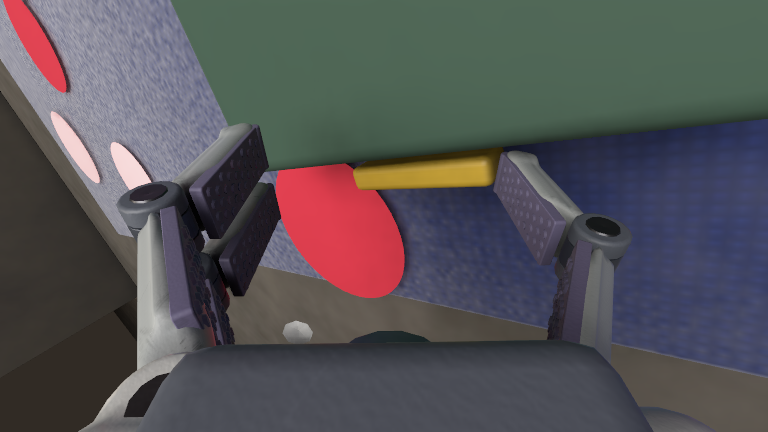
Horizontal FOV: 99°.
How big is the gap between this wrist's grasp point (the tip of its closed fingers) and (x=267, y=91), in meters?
0.093

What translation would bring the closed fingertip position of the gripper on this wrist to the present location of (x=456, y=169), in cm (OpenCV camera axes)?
(3.2, -0.8, 1.3)

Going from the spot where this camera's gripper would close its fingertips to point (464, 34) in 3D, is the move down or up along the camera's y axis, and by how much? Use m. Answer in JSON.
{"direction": "up", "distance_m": 0.047}

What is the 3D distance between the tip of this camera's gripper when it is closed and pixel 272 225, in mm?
51

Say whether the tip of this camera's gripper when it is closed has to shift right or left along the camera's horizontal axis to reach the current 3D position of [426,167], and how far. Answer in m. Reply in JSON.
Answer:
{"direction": "right", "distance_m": 0.020}

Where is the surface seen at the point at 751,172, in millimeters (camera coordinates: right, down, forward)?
(153, -18, 138)

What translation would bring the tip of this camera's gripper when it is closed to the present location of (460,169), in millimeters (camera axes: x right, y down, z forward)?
(33, -8, 11)

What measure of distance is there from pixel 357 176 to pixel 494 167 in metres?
0.075

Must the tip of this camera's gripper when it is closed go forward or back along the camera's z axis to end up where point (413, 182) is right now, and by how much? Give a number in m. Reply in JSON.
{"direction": "forward", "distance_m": 0.030}

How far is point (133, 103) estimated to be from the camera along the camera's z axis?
1.510ft

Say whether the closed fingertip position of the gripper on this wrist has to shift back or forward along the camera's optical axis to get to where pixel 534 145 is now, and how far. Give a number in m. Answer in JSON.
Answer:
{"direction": "forward", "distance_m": 0.050}

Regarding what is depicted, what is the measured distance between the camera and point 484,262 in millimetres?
241

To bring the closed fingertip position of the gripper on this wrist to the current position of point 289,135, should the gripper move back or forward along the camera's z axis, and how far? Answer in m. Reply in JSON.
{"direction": "forward", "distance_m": 0.051}

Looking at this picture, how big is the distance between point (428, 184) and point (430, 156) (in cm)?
1.4

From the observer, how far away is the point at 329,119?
0.525 feet

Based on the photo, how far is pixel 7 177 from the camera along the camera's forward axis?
3.336 feet

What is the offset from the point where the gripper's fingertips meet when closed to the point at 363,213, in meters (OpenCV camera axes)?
(-0.018, 0.010, 0.152)

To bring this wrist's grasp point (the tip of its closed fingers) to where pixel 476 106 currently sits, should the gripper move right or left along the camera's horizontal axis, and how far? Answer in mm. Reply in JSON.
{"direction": "right", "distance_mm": 32}

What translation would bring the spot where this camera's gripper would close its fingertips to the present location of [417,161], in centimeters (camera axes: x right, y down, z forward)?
(1.6, -1.4, 2.7)
